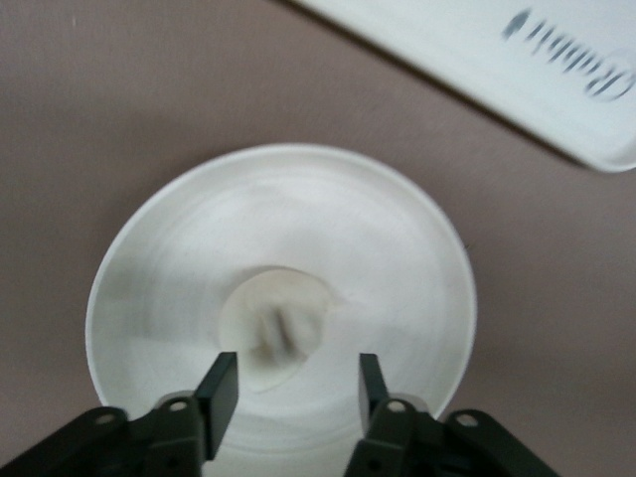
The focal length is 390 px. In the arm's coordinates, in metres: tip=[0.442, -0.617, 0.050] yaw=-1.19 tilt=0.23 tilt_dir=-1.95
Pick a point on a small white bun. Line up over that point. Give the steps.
Small white bun: at (273, 322)
Where the gripper would land: (287, 336)
Error right in the image ≈ -0.007 m
Error up in the image ≈ 0.009 m
Image right, in the arm's axes = (cos(yaw), sin(yaw)) = (cos(-1.19), sin(-1.19)) = (0.372, -0.928)
Image up, in the arm's axes = (-sin(yaw), cos(yaw)) = (0.928, 0.372)
Move = error right * image right + error up * image up = -0.007 * (0.372, -0.928) + 0.009 * (0.928, 0.372) = (0.006, 0.010) m
New position = tip + move = (0.442, -0.617) + (0.006, 0.010) = (0.448, -0.607) m
Length of the move = sqrt(0.006^2 + 0.010^2) = 0.012 m
Lined up before the move (within 0.02 m)? 0.012 < 0.02, so yes
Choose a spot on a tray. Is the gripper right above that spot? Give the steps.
Tray: at (497, 51)
Where the gripper would land: (287, 336)
Error right in the image ≈ 0.112 m
Error up in the image ≈ 0.146 m
Image right, in the arm's axes = (cos(yaw), sin(yaw)) = (cos(-1.19), sin(-1.19)) = (0.372, -0.928)
Image up, in the arm's axes = (-sin(yaw), cos(yaw)) = (0.928, 0.372)
Move = error right * image right + error up * image up = 0.112 * (0.372, -0.928) + 0.146 * (0.928, 0.372) = (0.177, -0.050) m
New position = tip + move = (0.442, -0.617) + (0.177, -0.050) = (0.619, -0.667) m
Length of the move = sqrt(0.177^2 + (-0.050)^2) = 0.184 m
Lined up (within 0.02 m)? 0.184 >= 0.02, so no
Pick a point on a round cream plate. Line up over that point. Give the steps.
Round cream plate: at (160, 249)
Where the gripper would land: (287, 336)
Error right in the image ≈ -0.059 m
Error up in the image ≈ 0.054 m
Image right, in the arm's axes = (cos(yaw), sin(yaw)) = (cos(-1.19), sin(-1.19)) = (0.372, -0.928)
Image up, in the arm's axes = (-sin(yaw), cos(yaw)) = (0.928, 0.372)
Move = error right * image right + error up * image up = -0.059 * (0.372, -0.928) + 0.054 * (0.928, 0.372) = (0.028, 0.075) m
New position = tip + move = (0.442, -0.617) + (0.028, 0.075) = (0.470, -0.542) m
Length of the move = sqrt(0.028^2 + 0.075^2) = 0.080 m
Lined up before the move (within 0.02 m)? 0.080 >= 0.02, so no
